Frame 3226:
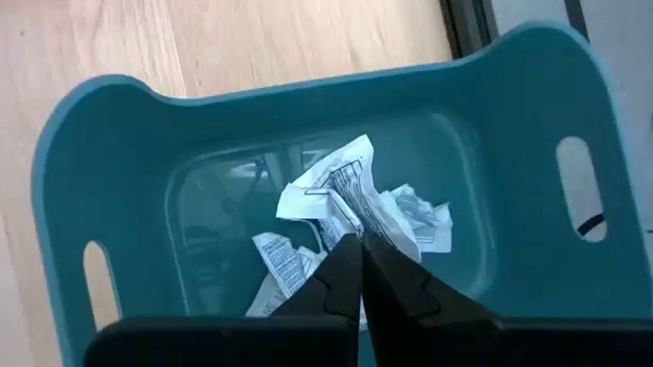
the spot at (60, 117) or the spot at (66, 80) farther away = spot at (66, 80)
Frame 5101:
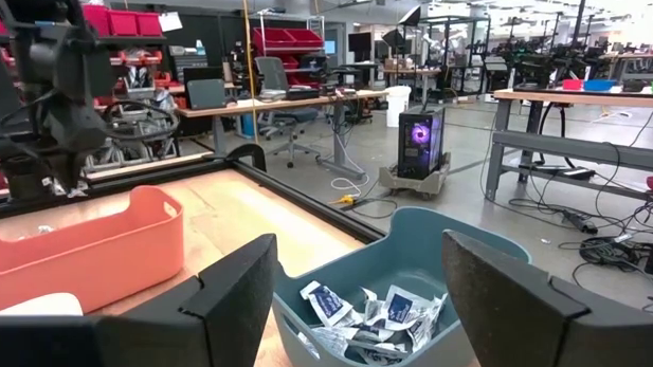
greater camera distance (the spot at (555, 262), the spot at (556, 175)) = spot at (556, 175)
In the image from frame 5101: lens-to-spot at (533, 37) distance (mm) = 4878
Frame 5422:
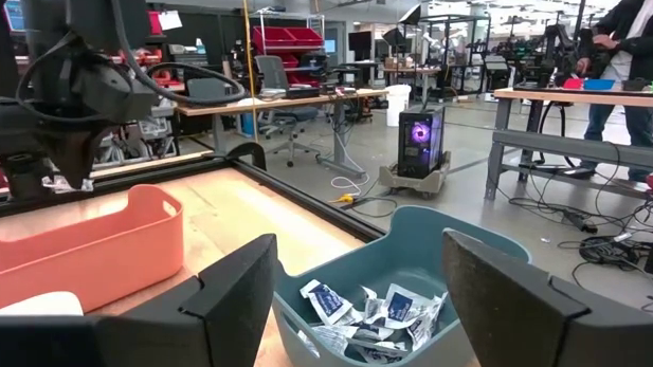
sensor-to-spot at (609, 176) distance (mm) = 2713
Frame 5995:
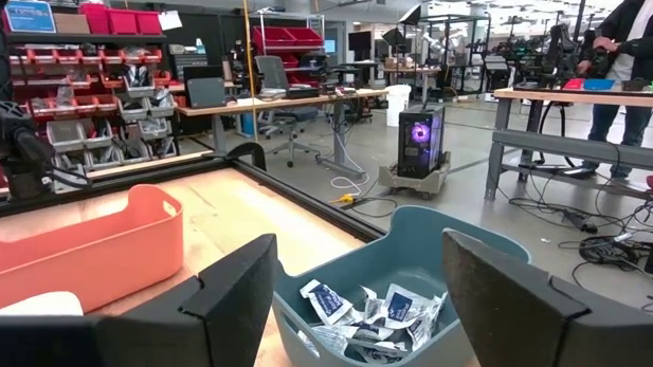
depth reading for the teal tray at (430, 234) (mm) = 366
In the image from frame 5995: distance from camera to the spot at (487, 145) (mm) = 4209
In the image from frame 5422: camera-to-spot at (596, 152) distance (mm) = 1935
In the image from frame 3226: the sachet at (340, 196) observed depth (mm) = 168
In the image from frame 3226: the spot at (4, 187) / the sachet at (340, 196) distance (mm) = 157
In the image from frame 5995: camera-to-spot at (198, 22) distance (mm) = 4025
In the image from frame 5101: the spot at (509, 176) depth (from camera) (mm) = 3167
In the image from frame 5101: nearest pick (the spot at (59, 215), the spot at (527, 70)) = spot at (59, 215)
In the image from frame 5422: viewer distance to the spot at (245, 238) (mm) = 483
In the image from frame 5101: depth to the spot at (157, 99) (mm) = 2248
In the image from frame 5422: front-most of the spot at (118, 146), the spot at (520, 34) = spot at (118, 146)
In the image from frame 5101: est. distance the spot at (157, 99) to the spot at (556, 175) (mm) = 2876
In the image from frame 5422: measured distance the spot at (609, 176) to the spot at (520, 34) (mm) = 3234
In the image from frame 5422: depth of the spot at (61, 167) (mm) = 355
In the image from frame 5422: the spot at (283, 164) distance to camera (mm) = 3778
